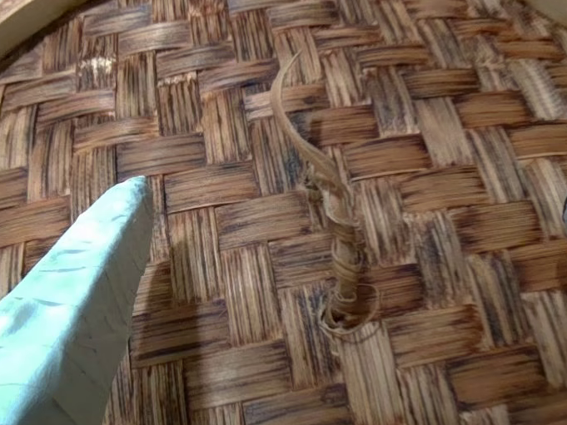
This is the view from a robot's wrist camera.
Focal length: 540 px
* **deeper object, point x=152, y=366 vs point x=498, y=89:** point x=498, y=89
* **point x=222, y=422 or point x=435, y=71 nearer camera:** point x=222, y=422
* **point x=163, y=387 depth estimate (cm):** 13.6
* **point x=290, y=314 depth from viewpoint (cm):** 14.2
